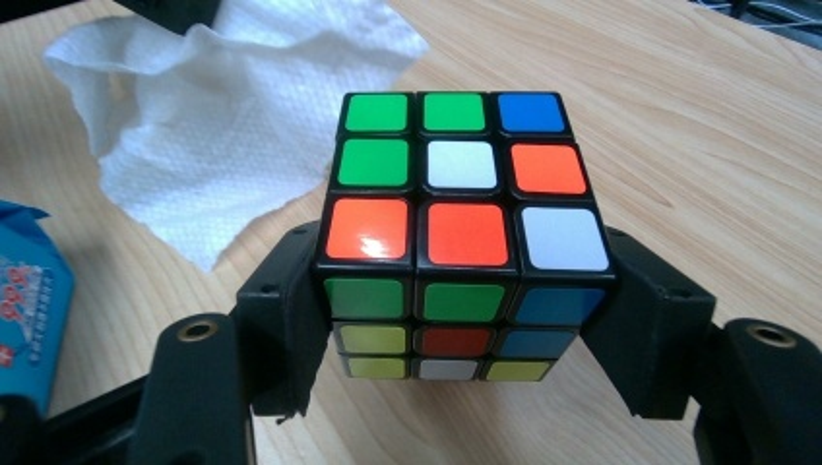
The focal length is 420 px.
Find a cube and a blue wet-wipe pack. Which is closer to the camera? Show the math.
Cube: at (464, 208), depth: about 7.4 cm
Blue wet-wipe pack: at (30, 310), depth: about 14.6 cm
Compare the depths: 7.4 < 14.6
Answer: cube
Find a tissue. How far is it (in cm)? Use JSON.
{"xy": [227, 124], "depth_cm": 19.0}
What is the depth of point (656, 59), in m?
0.269
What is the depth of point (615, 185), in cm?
20.5
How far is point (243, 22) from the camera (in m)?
0.166
